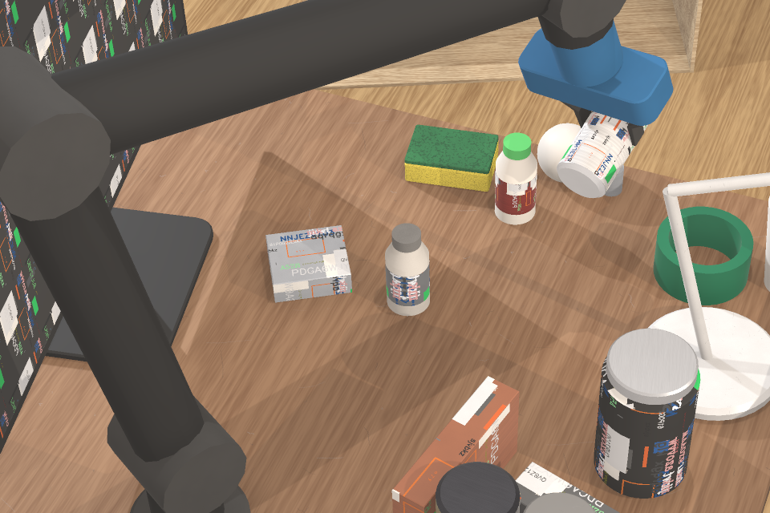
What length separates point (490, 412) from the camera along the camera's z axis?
61.83 inches

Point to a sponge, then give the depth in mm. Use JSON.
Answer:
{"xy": [451, 158], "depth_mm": 1904}

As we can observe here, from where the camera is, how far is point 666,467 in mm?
1573

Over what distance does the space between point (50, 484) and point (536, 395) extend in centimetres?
48.6

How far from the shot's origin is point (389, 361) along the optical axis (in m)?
1.740

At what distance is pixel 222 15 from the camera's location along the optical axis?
339.3 cm

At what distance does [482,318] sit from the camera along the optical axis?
5.833ft

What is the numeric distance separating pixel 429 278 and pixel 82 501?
42.3cm

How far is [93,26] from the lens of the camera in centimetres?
164.9

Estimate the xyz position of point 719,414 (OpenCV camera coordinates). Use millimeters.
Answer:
(327, 155, 1661)

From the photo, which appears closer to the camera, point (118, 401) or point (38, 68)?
point (38, 68)

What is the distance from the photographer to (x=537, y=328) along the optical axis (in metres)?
1.766

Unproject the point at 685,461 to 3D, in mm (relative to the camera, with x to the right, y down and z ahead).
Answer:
(282, 192, 1595)

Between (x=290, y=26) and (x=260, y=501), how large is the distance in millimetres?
536

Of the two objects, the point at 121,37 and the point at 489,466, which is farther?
the point at 121,37

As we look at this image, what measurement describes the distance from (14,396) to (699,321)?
66.1cm

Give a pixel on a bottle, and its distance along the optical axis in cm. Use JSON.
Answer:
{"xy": [407, 271], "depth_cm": 173.6}

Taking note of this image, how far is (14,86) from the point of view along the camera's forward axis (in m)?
1.148

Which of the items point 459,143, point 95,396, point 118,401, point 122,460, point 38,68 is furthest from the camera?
point 459,143
